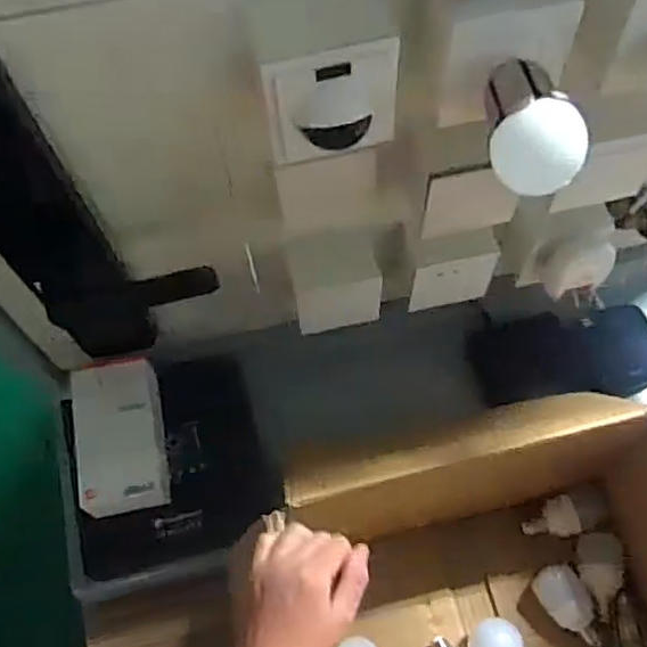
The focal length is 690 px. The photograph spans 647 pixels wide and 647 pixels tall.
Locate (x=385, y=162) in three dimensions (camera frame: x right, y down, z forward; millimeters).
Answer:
(54, -136, 613)

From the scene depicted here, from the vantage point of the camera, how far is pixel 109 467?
700 millimetres

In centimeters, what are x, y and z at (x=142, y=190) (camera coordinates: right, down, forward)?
(-15.0, -10.8, 60.3)

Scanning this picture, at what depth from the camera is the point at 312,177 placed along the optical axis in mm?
613

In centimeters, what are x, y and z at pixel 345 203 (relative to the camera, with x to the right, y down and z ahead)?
(2.1, -10.7, 64.6)

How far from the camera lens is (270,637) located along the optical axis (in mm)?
506

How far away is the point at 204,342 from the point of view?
0.784 metres

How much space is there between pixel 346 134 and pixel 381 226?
20.8cm

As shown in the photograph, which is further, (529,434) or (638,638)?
(638,638)

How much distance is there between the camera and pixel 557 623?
28.67 inches

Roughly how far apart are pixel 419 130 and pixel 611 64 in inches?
5.91

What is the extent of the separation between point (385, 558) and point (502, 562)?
137 mm

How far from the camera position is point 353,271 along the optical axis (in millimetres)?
703

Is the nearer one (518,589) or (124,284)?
(124,284)

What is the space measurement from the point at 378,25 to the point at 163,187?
225 mm

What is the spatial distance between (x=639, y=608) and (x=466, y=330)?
364mm

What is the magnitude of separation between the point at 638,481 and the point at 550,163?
0.422 m

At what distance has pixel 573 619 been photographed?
2.371ft

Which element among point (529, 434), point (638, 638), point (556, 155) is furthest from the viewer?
point (638, 638)

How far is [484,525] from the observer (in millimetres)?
784

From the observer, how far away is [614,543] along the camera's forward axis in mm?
734

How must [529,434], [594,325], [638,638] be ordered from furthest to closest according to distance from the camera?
[594,325] > [638,638] > [529,434]

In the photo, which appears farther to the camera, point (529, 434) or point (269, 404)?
point (269, 404)
